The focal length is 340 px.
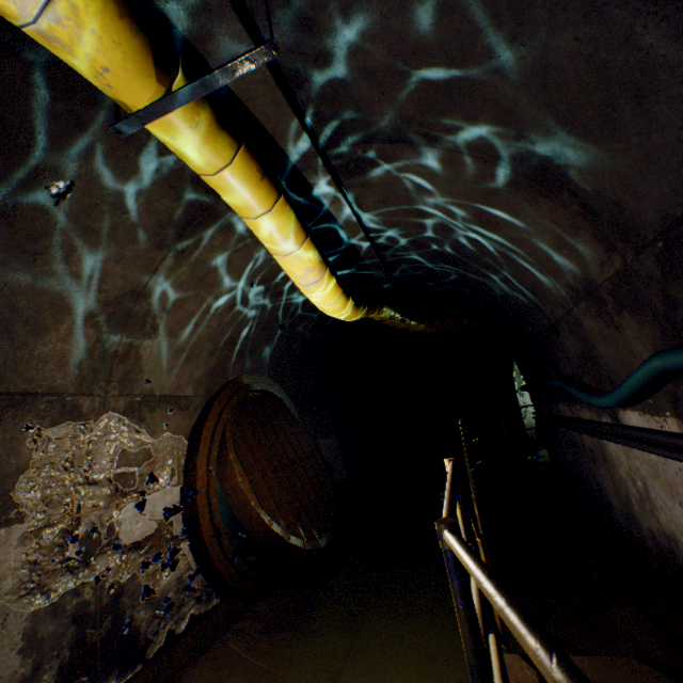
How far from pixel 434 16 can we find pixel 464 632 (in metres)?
2.55

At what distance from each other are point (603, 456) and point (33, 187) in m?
5.47

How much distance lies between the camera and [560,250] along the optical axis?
8.80 ft

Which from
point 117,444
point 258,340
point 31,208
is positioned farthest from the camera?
point 258,340

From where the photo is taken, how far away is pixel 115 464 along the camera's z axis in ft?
11.0

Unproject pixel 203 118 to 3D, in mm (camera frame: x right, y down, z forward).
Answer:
(-813, -1308, 2008)

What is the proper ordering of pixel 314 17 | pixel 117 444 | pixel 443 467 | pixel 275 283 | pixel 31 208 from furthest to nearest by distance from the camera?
pixel 443 467 → pixel 275 283 → pixel 117 444 → pixel 31 208 → pixel 314 17

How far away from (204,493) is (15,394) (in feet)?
7.06

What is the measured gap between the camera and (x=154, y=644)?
3.33 metres

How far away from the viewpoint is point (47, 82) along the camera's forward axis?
1.98 metres

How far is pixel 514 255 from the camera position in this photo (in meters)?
3.42

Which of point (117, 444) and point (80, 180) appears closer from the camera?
point (80, 180)

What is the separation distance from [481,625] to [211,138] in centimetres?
283

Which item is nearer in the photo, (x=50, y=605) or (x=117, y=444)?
(x=50, y=605)

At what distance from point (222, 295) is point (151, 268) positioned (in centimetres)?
103

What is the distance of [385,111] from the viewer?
7.96 ft

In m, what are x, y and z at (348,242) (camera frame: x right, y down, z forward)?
(0.09, -1.24, 4.30)

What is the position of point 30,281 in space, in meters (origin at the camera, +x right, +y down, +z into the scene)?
(-2.35, -0.46, 2.58)

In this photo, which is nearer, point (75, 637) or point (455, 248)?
point (75, 637)

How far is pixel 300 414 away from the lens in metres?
7.28

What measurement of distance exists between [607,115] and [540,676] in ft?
9.83

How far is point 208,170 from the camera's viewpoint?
7.39ft

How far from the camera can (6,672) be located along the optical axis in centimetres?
234
